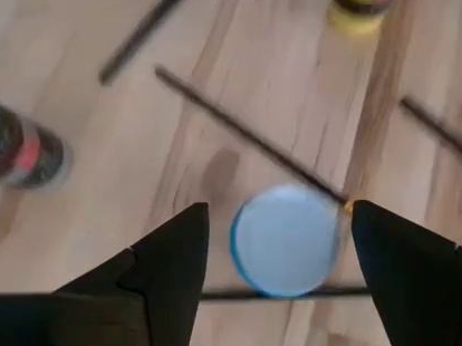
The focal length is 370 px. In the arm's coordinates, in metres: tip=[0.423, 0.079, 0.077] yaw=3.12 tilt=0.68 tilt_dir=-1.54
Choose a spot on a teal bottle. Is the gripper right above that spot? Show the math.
Teal bottle: at (287, 238)
Where the gripper would land: (288, 213)
Error right in the image ≈ -0.002 m
Error up in the image ≈ -0.008 m
Image right, in the arm's axes = (cos(yaw), sin(yaw)) = (cos(3.12), sin(3.12)) = (-1.000, 0.022)
Image up, in the arm's axes = (-sin(yaw), cos(yaw)) = (-0.022, -1.000)
Move = error right · image right + error up · image up = -0.002 · (-1.000, 0.022) + (-0.008) · (-0.022, -1.000) = (0.002, 0.008) m
Target = tip + move = (0.423, 0.079) + (0.002, 0.008) = (0.425, 0.087) m
Distance to move = √(0.002² + 0.008²) = 0.008 m
Lined up (within 0.02 m)? 0.008 < 0.02, so yes
